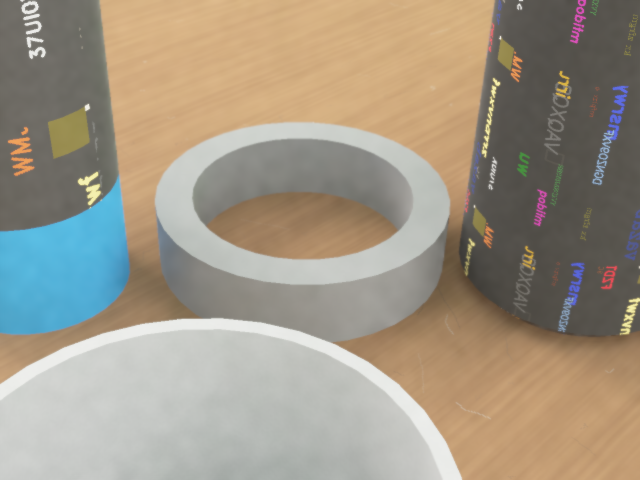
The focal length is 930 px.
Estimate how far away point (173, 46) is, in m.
0.472
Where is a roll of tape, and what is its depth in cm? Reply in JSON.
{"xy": [292, 285], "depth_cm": 28.1}
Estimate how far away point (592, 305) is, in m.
0.286
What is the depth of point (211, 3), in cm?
51.9
